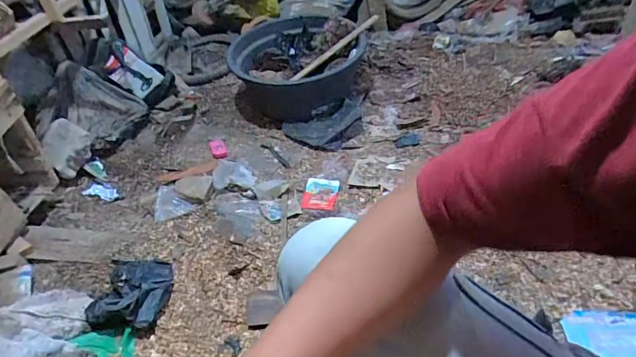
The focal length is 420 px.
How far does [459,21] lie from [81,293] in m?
2.402

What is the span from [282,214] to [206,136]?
57.2 centimetres

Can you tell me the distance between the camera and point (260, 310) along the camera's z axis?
2.928ft

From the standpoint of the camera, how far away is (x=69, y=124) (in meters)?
1.428

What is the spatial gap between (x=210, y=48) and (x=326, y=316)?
2236 mm

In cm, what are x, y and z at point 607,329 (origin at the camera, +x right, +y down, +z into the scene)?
(56.2, 29.4, 83.7)

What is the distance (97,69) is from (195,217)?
2.707ft

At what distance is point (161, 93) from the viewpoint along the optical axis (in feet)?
5.843

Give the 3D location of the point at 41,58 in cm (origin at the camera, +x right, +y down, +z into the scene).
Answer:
(-120.9, -52.5, 181.2)

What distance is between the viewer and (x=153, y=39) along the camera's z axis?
2.081 meters

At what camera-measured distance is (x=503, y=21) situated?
2515mm

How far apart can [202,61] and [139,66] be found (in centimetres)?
56.9

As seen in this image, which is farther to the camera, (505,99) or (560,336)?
(505,99)

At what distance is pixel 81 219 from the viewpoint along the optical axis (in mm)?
1239

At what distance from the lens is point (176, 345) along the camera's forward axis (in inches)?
33.91

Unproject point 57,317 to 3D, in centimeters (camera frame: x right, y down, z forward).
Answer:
(-54.9, 29.2, 85.8)

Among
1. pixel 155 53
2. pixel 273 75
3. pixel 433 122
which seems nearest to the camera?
pixel 433 122

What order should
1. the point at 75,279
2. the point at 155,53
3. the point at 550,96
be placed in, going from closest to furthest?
the point at 550,96
the point at 75,279
the point at 155,53

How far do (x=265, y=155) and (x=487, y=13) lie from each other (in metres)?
1.854

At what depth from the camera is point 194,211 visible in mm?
1265

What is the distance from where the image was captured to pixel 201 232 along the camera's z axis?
1129 mm

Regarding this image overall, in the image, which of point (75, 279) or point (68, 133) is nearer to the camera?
point (75, 279)
